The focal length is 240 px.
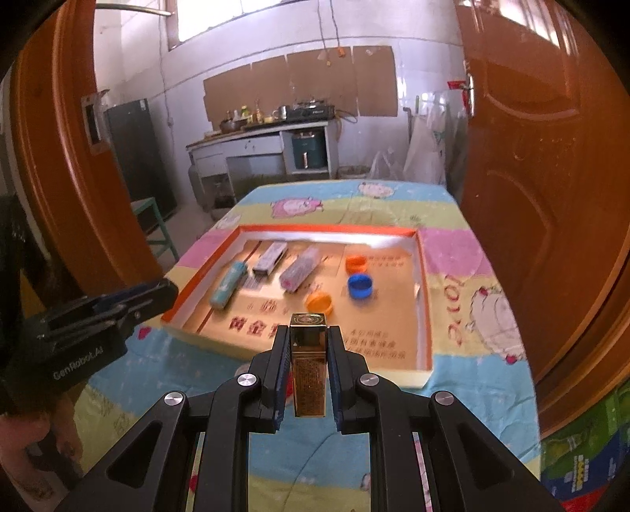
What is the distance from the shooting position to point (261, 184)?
2002 mm

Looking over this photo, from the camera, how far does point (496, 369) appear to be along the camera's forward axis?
0.18 meters

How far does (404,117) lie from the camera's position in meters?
1.61

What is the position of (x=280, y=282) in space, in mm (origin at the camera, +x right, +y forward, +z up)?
(-38, 301, -17)

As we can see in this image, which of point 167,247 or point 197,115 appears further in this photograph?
point 197,115

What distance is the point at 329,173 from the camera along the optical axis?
5.569ft

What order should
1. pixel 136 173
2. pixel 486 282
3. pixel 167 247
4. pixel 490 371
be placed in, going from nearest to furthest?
pixel 490 371
pixel 486 282
pixel 167 247
pixel 136 173

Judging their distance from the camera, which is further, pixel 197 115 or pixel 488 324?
pixel 197 115

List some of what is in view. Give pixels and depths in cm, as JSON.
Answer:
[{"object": "upright gold lighter", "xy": [309, 370], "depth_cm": 10.4}]

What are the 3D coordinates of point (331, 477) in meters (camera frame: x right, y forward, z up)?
(0.016, 0.138, -0.162)

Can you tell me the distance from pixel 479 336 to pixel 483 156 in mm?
796

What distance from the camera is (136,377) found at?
22.0 cm

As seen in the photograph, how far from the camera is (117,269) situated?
0.29 metres

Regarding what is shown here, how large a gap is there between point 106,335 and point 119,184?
317mm

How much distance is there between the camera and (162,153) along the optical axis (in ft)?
7.54

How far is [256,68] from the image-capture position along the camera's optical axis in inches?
62.88

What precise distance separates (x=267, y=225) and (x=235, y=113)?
2.12 metres

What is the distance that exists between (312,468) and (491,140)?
3.150ft
